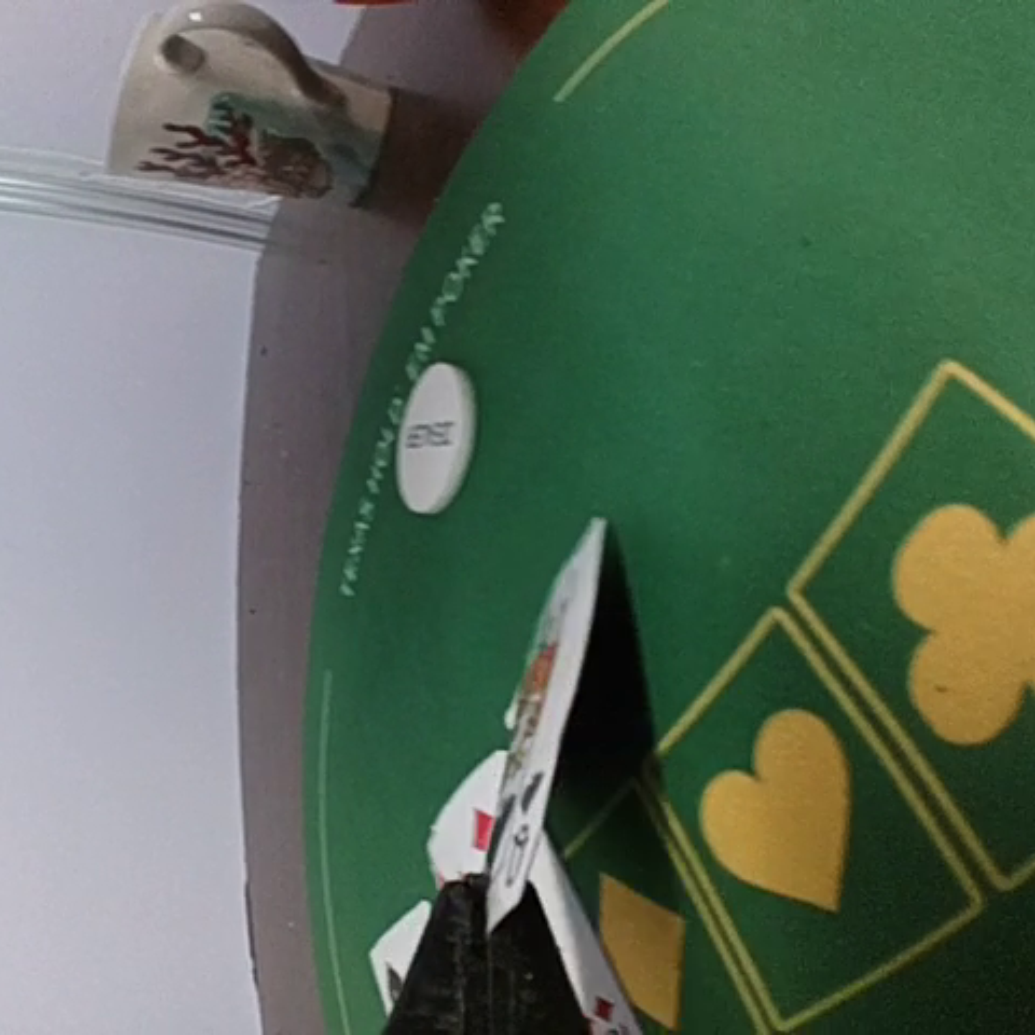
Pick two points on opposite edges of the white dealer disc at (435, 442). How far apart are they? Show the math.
Physical size ≈ 4.5 cm
Edges: (422, 511), (451, 365)
Size in the image = √((451 − 422)² + (511 − 365)²) = 149 px
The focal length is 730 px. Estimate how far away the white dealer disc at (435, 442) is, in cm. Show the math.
Distance = focal length × physical size ÷ size in the image = 730 × 4.5 ÷ 149 = 22.0 cm
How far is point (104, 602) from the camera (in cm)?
50.7
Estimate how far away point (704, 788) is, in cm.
11.4
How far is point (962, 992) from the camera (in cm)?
6.7
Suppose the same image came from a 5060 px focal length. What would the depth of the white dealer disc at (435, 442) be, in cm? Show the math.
Distance = focal length × physical size ÷ size in the image = 5060 × 4.5 ÷ 149 = 152.8 cm
